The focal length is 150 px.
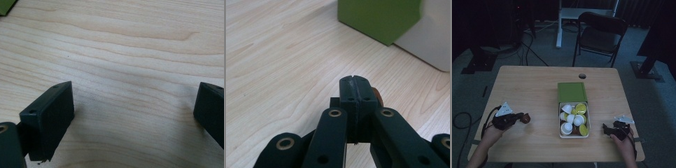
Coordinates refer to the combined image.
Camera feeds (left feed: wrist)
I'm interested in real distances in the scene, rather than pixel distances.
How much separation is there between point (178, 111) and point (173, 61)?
0.04m

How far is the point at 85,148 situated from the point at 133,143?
0.03 meters

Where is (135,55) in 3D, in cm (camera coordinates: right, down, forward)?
(1.9, -2.4, 12.3)

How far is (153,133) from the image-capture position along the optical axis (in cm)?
9.4

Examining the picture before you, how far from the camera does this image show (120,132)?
9.5 cm

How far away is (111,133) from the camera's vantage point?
9.5cm

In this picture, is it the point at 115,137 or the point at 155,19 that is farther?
the point at 155,19

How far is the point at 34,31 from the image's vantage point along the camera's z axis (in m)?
0.14

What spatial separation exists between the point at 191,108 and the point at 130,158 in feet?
0.17

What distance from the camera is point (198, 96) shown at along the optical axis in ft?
0.27

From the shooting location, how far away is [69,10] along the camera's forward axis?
0.15 meters

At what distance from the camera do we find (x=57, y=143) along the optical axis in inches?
2.86

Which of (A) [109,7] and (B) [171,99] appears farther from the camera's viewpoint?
(A) [109,7]

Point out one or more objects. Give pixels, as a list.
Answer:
- lid (1, 5)

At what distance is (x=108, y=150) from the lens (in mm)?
91

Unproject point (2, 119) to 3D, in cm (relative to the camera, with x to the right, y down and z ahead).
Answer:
(-7.3, 2.3, 10.4)

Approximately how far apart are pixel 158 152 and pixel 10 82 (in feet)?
0.38

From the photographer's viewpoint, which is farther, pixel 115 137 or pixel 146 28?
pixel 146 28
